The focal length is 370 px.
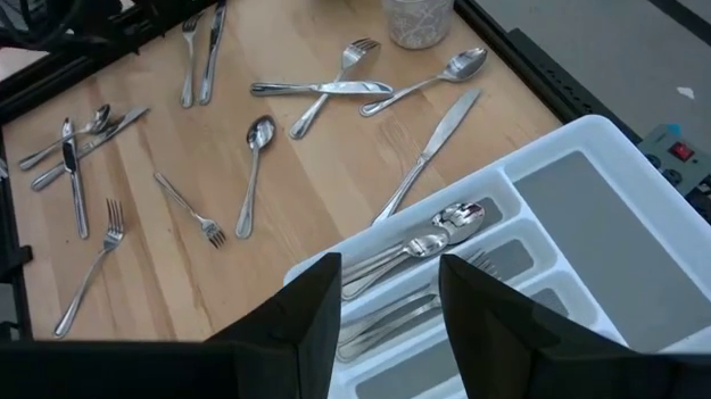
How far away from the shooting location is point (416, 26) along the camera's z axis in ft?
1.570

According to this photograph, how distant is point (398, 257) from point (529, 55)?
30.7 centimetres

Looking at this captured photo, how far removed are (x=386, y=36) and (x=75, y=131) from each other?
1.696ft

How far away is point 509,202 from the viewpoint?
0.387m

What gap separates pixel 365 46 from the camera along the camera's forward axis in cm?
52.5

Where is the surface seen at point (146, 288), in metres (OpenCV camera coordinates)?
(-0.272, 0.115, 0.476)

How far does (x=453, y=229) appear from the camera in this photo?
395 mm

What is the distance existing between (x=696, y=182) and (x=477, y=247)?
0.508 meters

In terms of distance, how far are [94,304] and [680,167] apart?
0.935 metres

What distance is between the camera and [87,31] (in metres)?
0.472

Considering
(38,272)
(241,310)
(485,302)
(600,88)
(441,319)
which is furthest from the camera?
(600,88)

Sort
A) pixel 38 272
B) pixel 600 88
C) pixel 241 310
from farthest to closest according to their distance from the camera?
pixel 600 88, pixel 38 272, pixel 241 310

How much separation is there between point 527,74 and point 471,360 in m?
0.467

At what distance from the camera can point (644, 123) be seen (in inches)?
50.79

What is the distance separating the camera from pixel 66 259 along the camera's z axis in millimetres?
515

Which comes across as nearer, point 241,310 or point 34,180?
point 241,310

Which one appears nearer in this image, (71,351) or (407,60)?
(71,351)

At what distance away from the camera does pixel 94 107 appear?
60.7cm

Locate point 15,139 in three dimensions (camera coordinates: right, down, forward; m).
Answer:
(-0.569, -0.101, 0.616)

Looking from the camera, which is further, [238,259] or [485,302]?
[238,259]

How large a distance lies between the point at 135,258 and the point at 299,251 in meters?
0.231

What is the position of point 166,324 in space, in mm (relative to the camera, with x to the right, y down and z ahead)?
(-234, 155, 453)

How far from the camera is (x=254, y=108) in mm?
543
